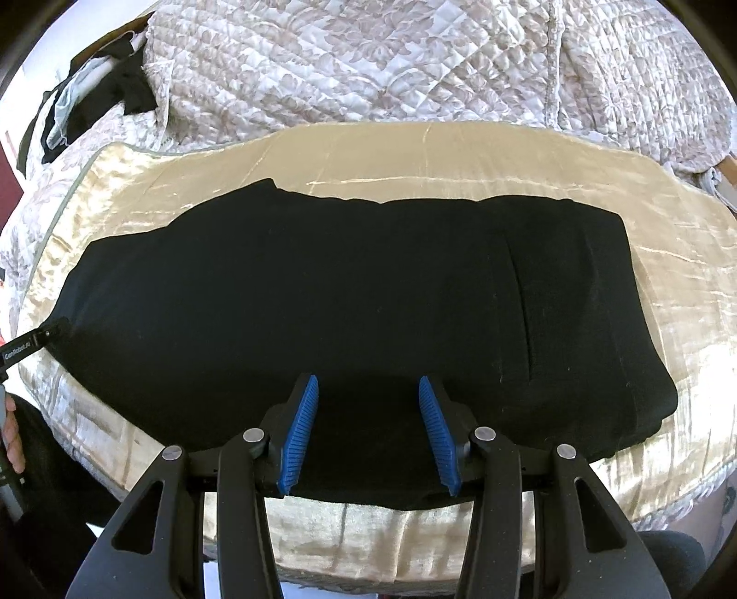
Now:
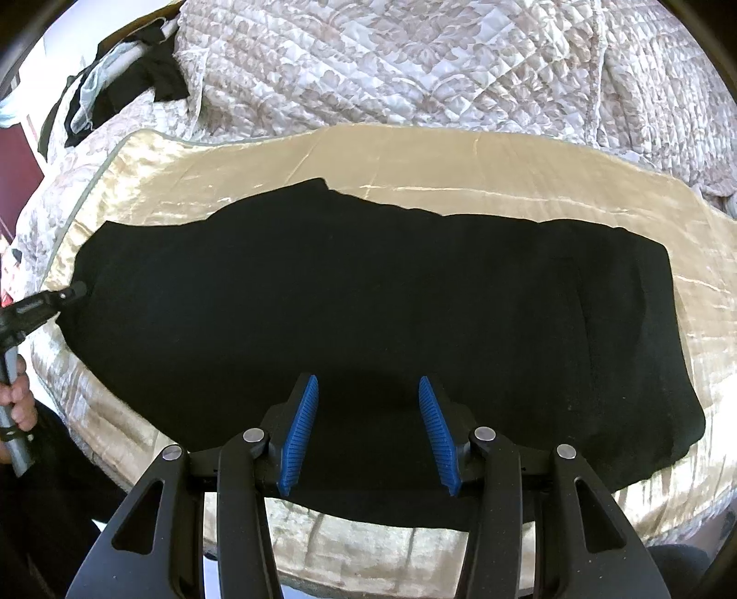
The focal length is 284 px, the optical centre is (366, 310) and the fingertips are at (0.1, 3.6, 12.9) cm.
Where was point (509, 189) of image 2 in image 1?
[453, 173]
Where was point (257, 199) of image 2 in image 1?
[213, 202]
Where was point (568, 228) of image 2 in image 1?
[504, 202]
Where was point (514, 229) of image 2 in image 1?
[452, 210]
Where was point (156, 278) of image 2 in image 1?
[126, 284]
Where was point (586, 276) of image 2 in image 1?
[523, 248]
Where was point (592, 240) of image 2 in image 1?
[531, 212]
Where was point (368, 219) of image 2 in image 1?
[311, 212]
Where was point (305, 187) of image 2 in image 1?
[254, 188]
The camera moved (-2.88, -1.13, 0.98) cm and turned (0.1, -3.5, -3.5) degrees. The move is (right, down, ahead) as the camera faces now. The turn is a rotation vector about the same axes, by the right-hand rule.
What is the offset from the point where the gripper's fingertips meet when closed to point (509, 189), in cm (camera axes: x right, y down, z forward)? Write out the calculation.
Match in image 1: (453, 173)
Lens distortion: too large to triangulate
Depth by eye ~ 22.8 cm
Right of the camera ~ 13.6 cm
Down from the camera ~ -11.5 cm
From the fingertips = (right, down, depth) - fingertips = (13.6, -11.5, 22.8) - (0.1, 3.6, 12.9) = (13.5, -15.1, 9.9) cm
Between the fingers? no
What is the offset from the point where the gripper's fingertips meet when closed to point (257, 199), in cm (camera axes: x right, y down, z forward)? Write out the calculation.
Match in image 1: (213, 202)
Lens distortion: too large to triangulate
Depth by eye ~ 24.1 cm
Right of the camera ~ -10.4 cm
Down from the camera ~ -10.6 cm
From the fingertips = (right, down, depth) - fingertips = (-10.4, -10.6, 24.1) - (0.1, 3.6, 12.9) = (-10.5, -14.2, 11.2) cm
Between the fingers? no
